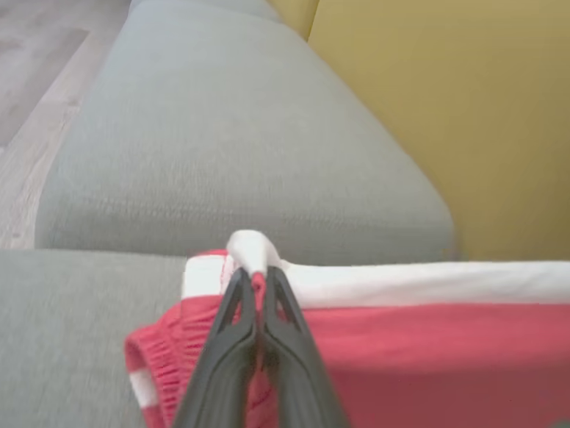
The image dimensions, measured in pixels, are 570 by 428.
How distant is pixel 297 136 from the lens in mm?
536

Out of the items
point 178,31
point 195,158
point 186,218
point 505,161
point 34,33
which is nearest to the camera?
point 186,218

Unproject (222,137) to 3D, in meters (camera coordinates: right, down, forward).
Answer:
(-0.083, -0.101, 0.482)

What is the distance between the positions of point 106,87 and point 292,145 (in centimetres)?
30.6

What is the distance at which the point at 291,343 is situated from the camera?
0.074 meters

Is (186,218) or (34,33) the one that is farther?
(34,33)

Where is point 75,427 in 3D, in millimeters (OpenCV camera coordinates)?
(-103, 105, 159)

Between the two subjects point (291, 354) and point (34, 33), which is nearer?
point (291, 354)

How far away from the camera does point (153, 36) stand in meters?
0.777

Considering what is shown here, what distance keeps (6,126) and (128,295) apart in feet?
3.553

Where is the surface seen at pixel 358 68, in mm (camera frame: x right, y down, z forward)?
(186, -368, 966)

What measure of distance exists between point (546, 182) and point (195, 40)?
694 millimetres

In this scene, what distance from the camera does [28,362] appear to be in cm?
18.0

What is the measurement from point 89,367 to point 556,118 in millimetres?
578

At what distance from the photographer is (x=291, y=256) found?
0.435m

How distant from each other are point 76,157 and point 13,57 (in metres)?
1.407

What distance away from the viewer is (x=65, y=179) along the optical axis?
1.260 feet

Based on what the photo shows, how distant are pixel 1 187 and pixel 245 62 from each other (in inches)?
25.33

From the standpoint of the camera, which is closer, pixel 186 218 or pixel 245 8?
pixel 186 218

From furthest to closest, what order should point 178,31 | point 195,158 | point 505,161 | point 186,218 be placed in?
point 178,31 → point 505,161 → point 195,158 → point 186,218

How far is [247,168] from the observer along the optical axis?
0.450 m

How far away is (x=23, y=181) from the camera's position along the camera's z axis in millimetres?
839

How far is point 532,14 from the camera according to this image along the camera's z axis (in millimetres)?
543
